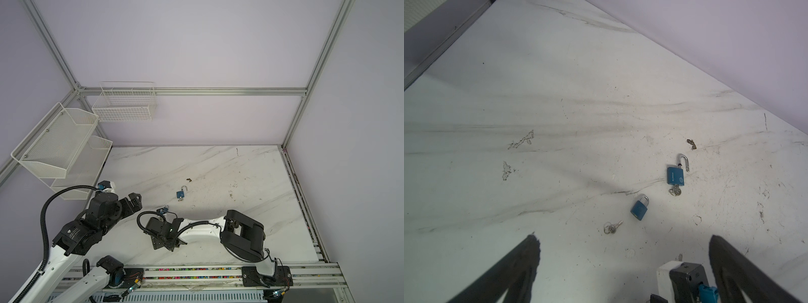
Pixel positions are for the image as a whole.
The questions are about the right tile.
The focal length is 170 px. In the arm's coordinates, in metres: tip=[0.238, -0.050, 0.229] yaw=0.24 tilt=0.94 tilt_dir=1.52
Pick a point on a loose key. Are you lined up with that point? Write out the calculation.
Loose key: pixel (613, 227)
Going straight down, the gripper lands at: (575, 237)
Offset right in the image ≈ 0.062 m
Offset up in the image ≈ 0.014 m
Image right, in the arm's axes = (cos(yaw), sin(yaw)) = (cos(0.24), sin(0.24)) = (0.971, 0.238)
Image up, in the arm's axes = (-sin(yaw), cos(yaw)) = (-0.238, 0.971)
Move = offset right * image right + offset up * image up = 0.062 * (0.971, 0.238) + 0.014 * (-0.238, 0.971) = (0.057, 0.028) m
Goal = tip + move = (0.238, -0.050) + (0.057, 0.028) = (0.295, -0.022) m
Distance to move = sqrt(0.057^2 + 0.028^2) = 0.064 m
Lined up (within 0.02 m)? 0.064 >= 0.02, so no
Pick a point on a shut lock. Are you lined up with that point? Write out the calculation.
Shut lock: pixel (640, 207)
Going straight down, the gripper lands at: (575, 237)
Offset right in the image ≈ 0.110 m
Offset up in the image ≈ 0.045 m
Image right, in the arm's axes = (cos(yaw), sin(yaw)) = (cos(0.24), sin(0.24)) = (0.971, 0.238)
Image up, in the arm's axes = (-sin(yaw), cos(yaw)) = (-0.238, 0.971)
Move = offset right * image right + offset up * image up = 0.110 * (0.971, 0.238) + 0.045 * (-0.238, 0.971) = (0.096, 0.070) m
Goal = tip + move = (0.238, -0.050) + (0.096, 0.070) = (0.334, 0.020) m
Distance to move = sqrt(0.096^2 + 0.070^2) = 0.119 m
Lined up (within 0.02 m)? 0.119 >= 0.02, so no
